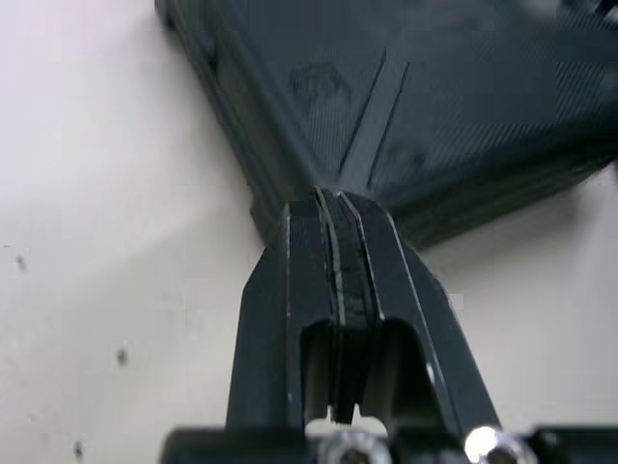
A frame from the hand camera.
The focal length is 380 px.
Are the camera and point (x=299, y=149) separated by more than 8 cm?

yes

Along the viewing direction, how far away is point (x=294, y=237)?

Roughly 6.6 cm.

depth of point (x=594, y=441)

About 5.0 cm.

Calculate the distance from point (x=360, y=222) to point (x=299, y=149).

My estimate is 6.9 cm.

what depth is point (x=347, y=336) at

Depth: 5.8 cm.

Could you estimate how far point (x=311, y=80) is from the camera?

15.4 cm from the camera.

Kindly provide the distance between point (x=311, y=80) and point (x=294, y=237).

Around 10.7 cm, point to point.

